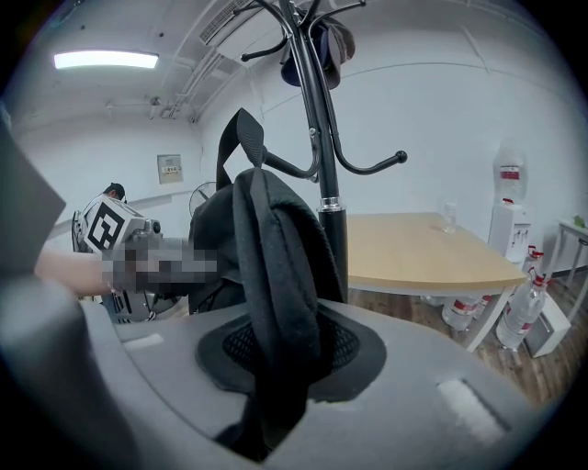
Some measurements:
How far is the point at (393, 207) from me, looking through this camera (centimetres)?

About 103.0 cm.

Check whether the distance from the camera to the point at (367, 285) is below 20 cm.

no

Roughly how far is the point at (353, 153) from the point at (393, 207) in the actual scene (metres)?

About 0.588 m.

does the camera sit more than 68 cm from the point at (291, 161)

yes

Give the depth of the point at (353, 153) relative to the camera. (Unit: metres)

The point at (353, 153) sits about 1.078 m away.

